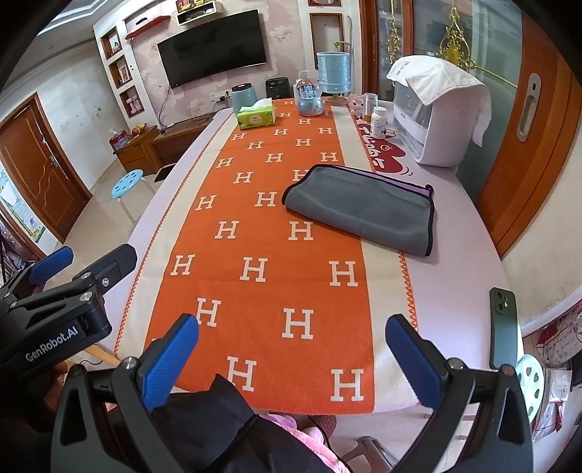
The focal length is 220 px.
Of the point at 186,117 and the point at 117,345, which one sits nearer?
the point at 117,345

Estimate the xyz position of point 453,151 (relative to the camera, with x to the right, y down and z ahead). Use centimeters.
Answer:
(43.0, -26.1, 43.1)

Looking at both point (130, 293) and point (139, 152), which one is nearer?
point (130, 293)

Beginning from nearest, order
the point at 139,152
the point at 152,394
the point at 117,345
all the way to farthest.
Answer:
the point at 152,394 < the point at 117,345 < the point at 139,152

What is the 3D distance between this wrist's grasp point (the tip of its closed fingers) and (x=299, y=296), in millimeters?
209

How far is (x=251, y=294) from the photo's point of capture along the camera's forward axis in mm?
346

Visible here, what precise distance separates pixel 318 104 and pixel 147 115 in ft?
8.017

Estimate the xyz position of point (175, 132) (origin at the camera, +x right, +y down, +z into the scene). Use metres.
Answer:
(-1.258, -1.266, 1.916)

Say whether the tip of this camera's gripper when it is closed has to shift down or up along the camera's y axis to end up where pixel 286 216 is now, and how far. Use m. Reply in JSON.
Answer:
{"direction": "up", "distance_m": 0.104}

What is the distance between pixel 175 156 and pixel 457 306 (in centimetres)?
270.2

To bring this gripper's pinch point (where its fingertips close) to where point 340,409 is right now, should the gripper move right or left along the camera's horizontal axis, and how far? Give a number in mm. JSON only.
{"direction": "right", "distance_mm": 62}

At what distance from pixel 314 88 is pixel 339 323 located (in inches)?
31.02

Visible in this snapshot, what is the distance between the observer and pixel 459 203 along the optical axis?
0.415 metres

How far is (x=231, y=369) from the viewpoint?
0.910ft

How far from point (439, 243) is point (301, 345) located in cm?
31.5

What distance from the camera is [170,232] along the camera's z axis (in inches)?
17.83

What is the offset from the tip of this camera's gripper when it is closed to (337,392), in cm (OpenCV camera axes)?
(5.9, 15.0, 11.6)

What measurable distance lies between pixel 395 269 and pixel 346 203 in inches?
6.32

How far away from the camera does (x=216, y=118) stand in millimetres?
870

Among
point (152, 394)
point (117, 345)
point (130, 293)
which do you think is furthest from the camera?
point (130, 293)

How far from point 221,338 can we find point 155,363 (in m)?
0.256

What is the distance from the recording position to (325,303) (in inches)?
12.72

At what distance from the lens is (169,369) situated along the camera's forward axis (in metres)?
0.079

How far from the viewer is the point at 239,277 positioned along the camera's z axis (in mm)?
367

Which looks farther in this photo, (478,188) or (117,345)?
(478,188)

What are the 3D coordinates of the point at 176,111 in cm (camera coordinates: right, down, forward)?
(-136.7, -163.9, 199.5)

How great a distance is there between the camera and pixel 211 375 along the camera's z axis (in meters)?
0.273
